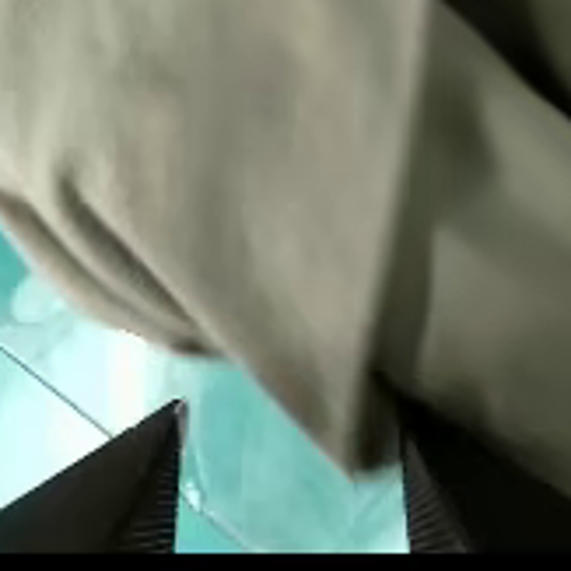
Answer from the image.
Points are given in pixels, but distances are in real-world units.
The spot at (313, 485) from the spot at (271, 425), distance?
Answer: approx. 0.025 m
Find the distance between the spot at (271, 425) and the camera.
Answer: approx. 0.279 m
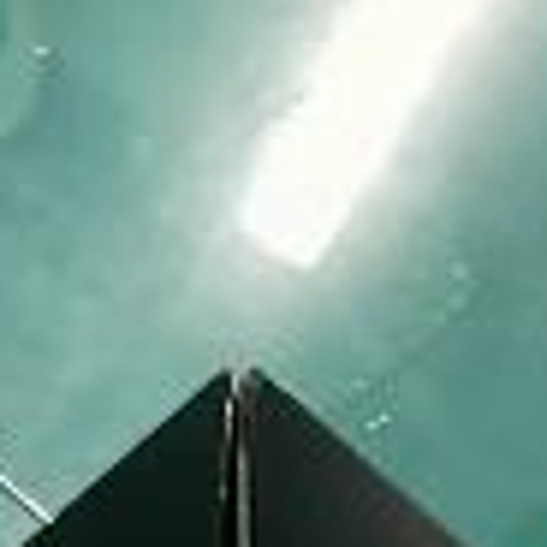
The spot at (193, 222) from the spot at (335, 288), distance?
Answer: approx. 0.055 m
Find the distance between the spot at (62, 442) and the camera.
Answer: approx. 0.512 m
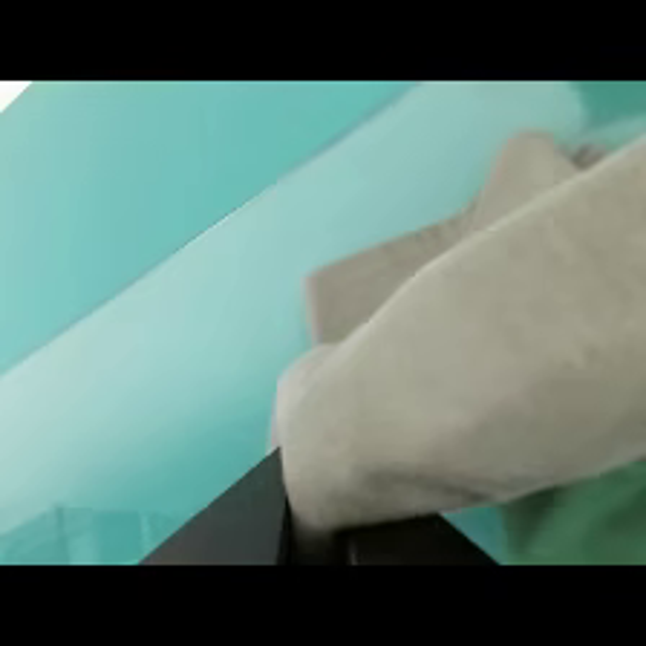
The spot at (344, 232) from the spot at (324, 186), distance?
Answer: approx. 0.046 m
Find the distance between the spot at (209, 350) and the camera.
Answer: approx. 0.474 m
